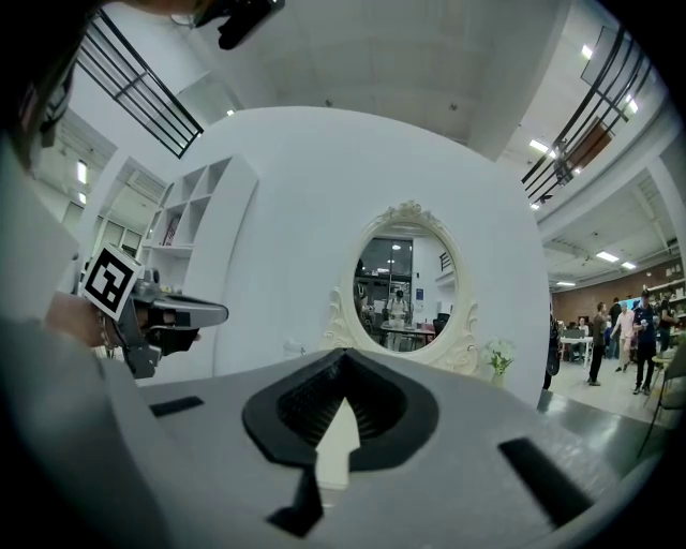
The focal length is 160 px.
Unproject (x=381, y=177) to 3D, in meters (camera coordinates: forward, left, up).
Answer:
(0.826, -0.201, 0.524)

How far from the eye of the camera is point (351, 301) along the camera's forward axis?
638 millimetres

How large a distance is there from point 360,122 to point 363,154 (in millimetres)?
434

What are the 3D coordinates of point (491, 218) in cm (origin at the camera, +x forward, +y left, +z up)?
(66.4, -78.1, 27.8)

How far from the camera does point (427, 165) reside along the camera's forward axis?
2.648 ft

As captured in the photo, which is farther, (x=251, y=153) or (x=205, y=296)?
(x=251, y=153)

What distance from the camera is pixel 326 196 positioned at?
84.8 cm

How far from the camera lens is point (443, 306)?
623 millimetres

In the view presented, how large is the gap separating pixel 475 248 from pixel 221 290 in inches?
54.24

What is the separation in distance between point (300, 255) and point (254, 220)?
42.7cm

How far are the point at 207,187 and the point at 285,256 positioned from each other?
2.700 feet

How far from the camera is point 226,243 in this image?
82.8cm

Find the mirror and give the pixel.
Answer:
(406, 288)

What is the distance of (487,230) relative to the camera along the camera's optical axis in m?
0.65

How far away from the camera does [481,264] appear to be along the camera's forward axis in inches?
24.33

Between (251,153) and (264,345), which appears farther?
(251,153)

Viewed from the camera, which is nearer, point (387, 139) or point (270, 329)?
point (270, 329)

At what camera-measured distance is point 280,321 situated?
28.45 inches
